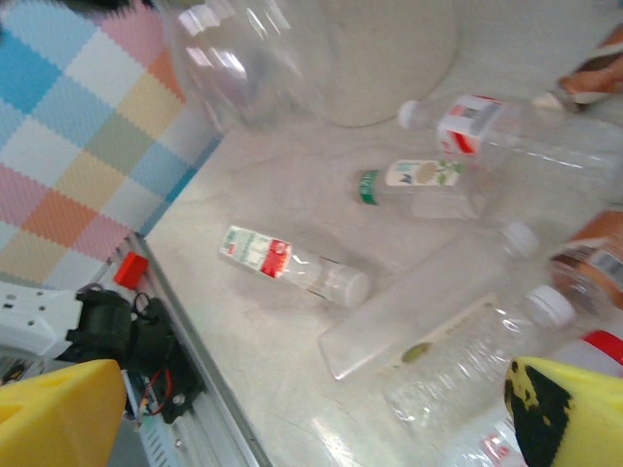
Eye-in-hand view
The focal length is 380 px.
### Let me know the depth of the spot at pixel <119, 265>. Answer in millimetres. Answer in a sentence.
The distance from the camera to the spot at pixel <119, 265> is 732 mm.

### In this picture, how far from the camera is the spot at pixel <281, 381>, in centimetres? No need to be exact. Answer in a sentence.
In this image, the depth of the spot at pixel <281, 381> is roughly 42 cm.

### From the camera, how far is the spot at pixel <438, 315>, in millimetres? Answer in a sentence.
The distance from the camera to the spot at pixel <438, 315> is 308 mm.

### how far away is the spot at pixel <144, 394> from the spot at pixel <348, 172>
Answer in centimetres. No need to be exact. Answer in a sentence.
The straight-line distance between the spot at pixel <348, 172> and the spot at pixel <144, 394> is 41 cm.

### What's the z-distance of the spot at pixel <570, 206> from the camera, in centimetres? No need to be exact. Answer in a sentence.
In camera coordinates, the spot at pixel <570, 206> has a depth of 34 cm.

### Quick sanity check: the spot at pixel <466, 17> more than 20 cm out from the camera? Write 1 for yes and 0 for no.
1

